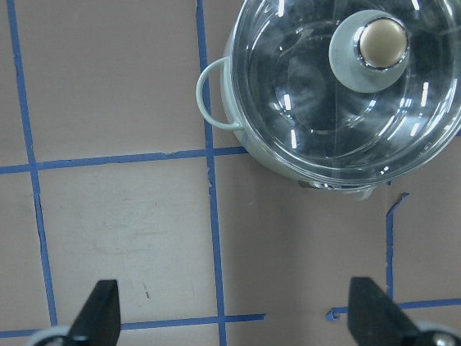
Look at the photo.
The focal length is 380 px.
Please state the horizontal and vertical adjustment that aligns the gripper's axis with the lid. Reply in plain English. In the plane perpendicular to the gripper's axis, the tool must move to align with the lid by 0.096 m right and 0.103 m up.
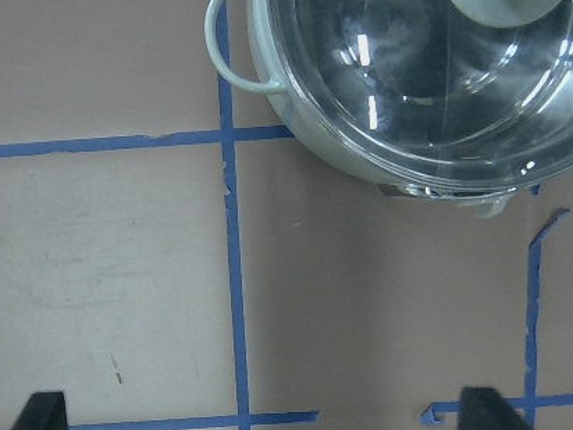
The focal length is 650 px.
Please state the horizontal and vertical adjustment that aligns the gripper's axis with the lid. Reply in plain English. In the plane perpendicular to the gripper's axis, the tool must move to align with the lid by 0.154 m right and 0.105 m up.
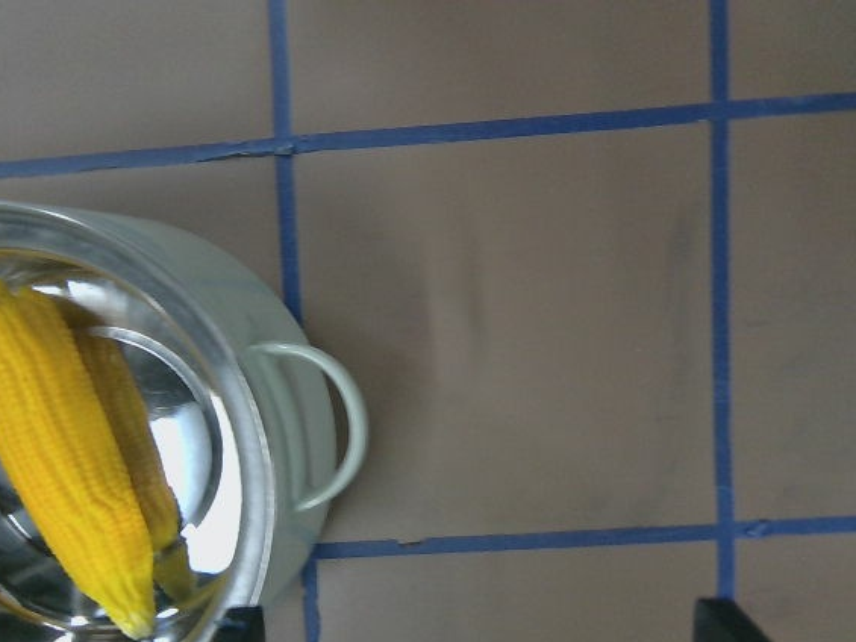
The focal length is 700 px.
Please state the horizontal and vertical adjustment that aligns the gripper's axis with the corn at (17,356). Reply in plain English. In the plane perpendicular to the gripper's axis, the tool must move to align with the corn at (17,356) by 0.198 m left and 0.045 m up.
